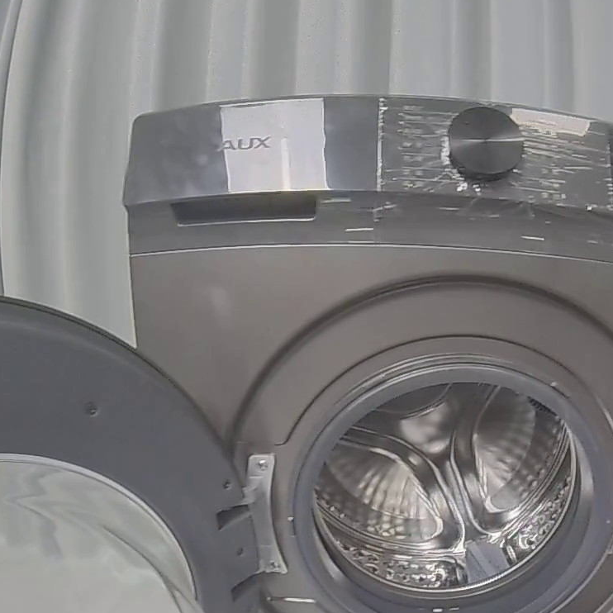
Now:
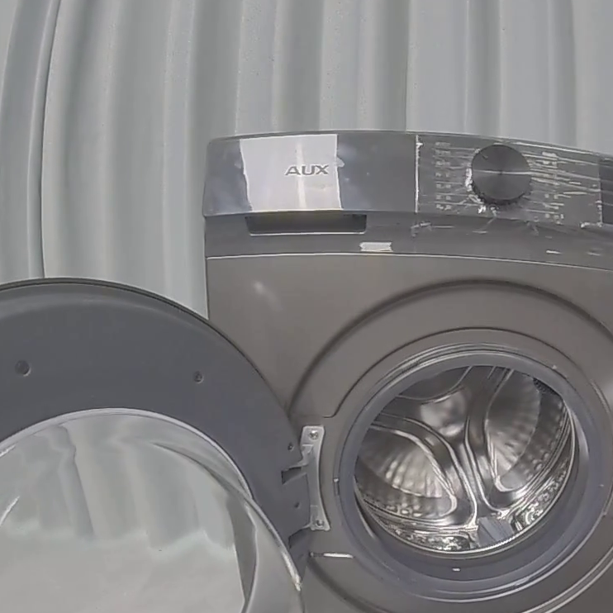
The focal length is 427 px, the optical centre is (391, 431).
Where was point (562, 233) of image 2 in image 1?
[563, 217]
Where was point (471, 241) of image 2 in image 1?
[450, 228]
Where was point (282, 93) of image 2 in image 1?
[254, 80]
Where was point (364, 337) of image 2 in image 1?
[319, 348]
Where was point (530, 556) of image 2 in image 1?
[525, 597]
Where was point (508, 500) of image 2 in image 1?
[500, 521]
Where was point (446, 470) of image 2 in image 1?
[430, 490]
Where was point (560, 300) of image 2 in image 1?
[561, 300]
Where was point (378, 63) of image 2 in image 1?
[357, 42]
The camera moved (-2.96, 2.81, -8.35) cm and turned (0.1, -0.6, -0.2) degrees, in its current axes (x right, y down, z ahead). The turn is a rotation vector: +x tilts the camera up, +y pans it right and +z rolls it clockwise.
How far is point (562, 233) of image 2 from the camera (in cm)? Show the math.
Match in image 1: (563, 217)
Lens distortion: too large to triangulate
Depth by eye ≈ 39.7 cm
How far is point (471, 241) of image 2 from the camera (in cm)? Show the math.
Match in image 1: (450, 228)
Lens distortion: too large to triangulate
Depth by eye ≈ 40.3 cm
